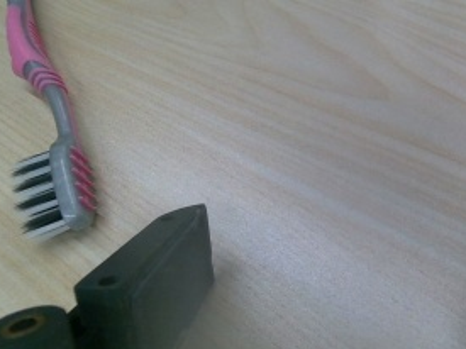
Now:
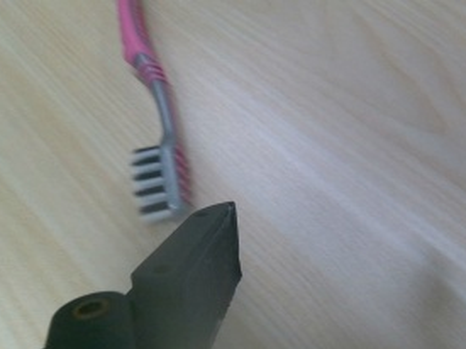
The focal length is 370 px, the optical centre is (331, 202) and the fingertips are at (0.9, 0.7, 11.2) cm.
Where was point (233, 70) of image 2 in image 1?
[145, 71]
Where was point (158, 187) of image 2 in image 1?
[48, 194]
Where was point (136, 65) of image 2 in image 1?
[27, 75]
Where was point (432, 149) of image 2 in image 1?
[379, 115]
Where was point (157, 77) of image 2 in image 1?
[52, 82]
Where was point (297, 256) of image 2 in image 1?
[241, 254]
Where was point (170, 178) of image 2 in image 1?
[63, 181]
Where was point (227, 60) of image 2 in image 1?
[139, 63]
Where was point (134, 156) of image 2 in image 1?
[17, 166]
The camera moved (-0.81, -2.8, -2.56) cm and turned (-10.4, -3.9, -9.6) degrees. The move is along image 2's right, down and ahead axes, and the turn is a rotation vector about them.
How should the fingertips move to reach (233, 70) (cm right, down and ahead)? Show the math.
Same point in image 1: (145, 71)
Lens distortion: small
With the camera's turn undone = (145, 71) rotated by (10.4, 3.9, 9.6) degrees = (191, -35)
Disparity in y = -35 - 70 = -105 px
Pixels from centre = -35 - 202 = -237 px
Depth = (focal length × move down - pixels from centre × move ahead) / disparity = (370 × (-2.8) - (-237) × (-2.56)) / (-105) = (-1036 - 606.72) / (-105) = -1642.72 / (-105) = 15.6 cm
Right of the camera = (x - centre x) × depth / focal length = (233 - 331) × 15.6 / 370 = -4.1 cm
Down from the camera = (y - centre y) × depth / focal length = (70 - 202) × 15.6 / 370 = -5.6 cm
From the fingertips = (right, down, depth) - fingertips = (-4.1, -5.6, 15.6) - (0.9, 0.7, 11.2) = (-5.0, -6.3, 4.4) cm
Would closing now pinch that exact spot? no
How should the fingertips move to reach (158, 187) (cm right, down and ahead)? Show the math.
Same point in image 1: (48, 194)
Lens distortion: small
With the camera's turn undone = (48, 194) rotated by (10.4, 3.9, 9.6) degrees = (89, 83)
Disparity in y = 83 - 187 = -104 px
Pixels from centre = 83 - 202 = -119 px
Depth = (focal length × move down - pixels from centre × move ahead) / disparity = (370 × (-2.8) - (-119) × (-2.56)) / (-104) = (-1036 - 304.64) / (-104) = -1340.64 / (-104) = 12.9 cm
Right of the camera = (x - centre x) × depth / focal length = (158 - 331) × 12.9 / 370 = -6.0 cm
Down from the camera = (y - centre y) × depth / focal length = (187 - 202) × 12.9 / 370 = -0.5 cm
From the fingertips = (right, down, depth) - fingertips = (-6.0, -0.5, 12.9) - (0.9, 0.7, 11.2) = (-6.9, -1.2, 1.7) cm
Would closing now pinch that exact spot? no
